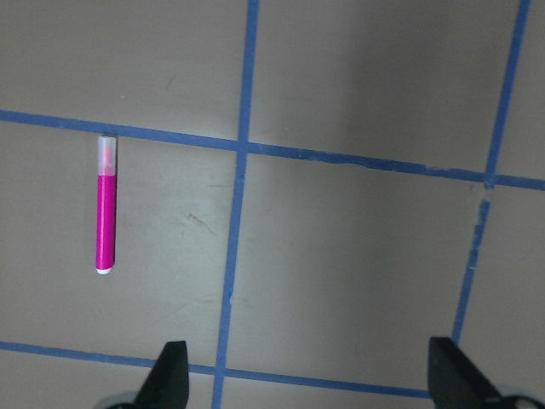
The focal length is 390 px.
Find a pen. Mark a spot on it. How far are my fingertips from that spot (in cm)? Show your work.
Where the fingertips would meet: pixel (305, 347), depth ≈ 16.0 cm
Pen: pixel (105, 213), depth ≈ 38.2 cm
Ahead = object depth - fingertip depth = 38.2 - 16.0 = 22.2 cm
Right of the fingertips ≈ -17.7 cm
Down from the fingertips ≈ -5.0 cm
Straight-line distance = √(ahead² + right² + down²) = √(22.2² + (-17.7)² + (-5.0)²) = 28.8 cm
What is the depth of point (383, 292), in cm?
40.9
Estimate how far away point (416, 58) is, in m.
0.361
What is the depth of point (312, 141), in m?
0.376
